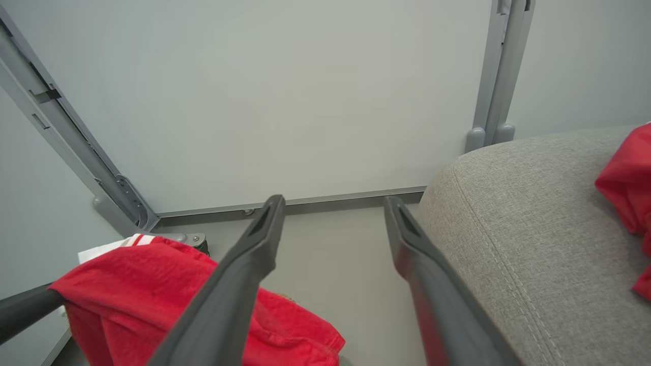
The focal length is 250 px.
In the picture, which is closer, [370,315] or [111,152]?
[370,315]

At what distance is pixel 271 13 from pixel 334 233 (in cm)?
54.0

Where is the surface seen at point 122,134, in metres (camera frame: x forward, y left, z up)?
(0.630, 0.524, 0.126)

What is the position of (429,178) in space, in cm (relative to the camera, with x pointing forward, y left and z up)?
(67.0, -28.3, 1.1)

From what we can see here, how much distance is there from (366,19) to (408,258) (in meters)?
0.507

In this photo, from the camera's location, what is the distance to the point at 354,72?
0.519 metres

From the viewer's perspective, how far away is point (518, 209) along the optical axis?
0.777ft

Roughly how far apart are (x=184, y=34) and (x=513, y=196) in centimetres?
61.4

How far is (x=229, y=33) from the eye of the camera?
1.585ft

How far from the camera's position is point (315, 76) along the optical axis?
20.75 inches

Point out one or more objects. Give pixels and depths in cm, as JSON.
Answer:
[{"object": "grey upright post", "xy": [504, 66], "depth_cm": 49.7}]

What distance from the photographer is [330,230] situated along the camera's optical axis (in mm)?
718

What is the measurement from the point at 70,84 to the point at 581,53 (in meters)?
1.110

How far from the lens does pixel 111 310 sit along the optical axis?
7.80 inches

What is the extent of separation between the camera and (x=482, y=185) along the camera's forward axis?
0.924ft

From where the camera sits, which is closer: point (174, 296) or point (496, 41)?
point (174, 296)

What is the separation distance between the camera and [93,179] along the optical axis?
23.64 inches

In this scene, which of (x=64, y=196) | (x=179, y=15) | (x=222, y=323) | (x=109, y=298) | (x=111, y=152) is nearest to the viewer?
(x=222, y=323)
